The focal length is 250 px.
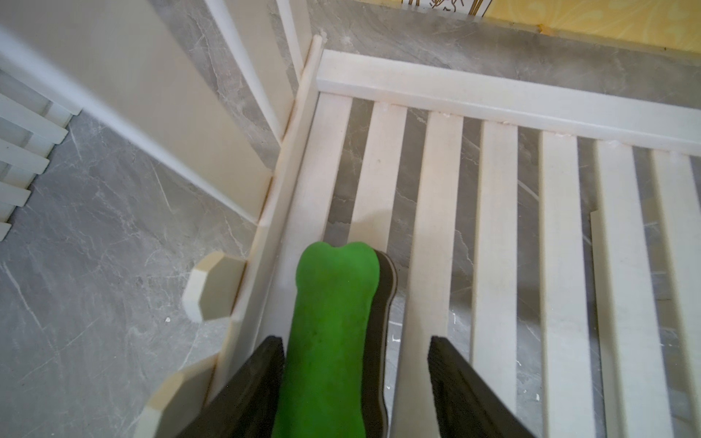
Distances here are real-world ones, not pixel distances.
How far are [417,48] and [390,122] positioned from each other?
0.819 ft

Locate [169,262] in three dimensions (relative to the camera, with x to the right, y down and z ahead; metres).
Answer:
(-0.186, 0.047, 0.248)

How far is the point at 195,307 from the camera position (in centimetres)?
7.5

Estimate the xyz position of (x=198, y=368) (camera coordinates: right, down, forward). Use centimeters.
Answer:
(-5.3, 5.0, 8.4)

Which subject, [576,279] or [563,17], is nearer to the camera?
[576,279]

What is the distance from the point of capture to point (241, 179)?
0.287 ft

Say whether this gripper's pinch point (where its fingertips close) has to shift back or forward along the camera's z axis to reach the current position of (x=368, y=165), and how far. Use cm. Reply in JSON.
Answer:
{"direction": "forward", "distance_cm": 3.9}

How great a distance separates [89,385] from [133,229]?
0.13 m

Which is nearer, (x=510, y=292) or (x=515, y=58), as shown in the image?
(x=510, y=292)

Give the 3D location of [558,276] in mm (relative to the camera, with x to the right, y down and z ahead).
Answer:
(100, 29, 118)

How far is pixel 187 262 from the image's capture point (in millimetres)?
248

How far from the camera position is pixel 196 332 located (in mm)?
231

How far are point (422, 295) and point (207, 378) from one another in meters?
0.09

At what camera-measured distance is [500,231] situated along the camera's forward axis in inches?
4.86

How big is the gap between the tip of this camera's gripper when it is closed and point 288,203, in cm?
6.9

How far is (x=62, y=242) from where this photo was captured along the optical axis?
0.25 m

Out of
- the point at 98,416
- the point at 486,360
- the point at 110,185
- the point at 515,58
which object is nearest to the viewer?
the point at 486,360

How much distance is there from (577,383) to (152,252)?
33.8 centimetres

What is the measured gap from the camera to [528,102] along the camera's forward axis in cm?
13.5

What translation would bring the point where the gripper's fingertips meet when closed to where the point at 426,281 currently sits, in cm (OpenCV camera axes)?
(3.6, -1.9, 2.3)

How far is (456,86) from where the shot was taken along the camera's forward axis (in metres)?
0.14

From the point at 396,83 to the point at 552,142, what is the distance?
92mm

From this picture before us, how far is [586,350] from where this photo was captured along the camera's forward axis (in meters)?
0.11

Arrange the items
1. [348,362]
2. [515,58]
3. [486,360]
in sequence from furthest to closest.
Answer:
[515,58], [486,360], [348,362]

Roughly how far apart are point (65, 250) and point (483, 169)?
0.39 m

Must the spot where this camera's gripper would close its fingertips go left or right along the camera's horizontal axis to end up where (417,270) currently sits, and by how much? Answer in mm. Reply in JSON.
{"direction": "right", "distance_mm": 32}

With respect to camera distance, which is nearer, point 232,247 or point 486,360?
point 486,360
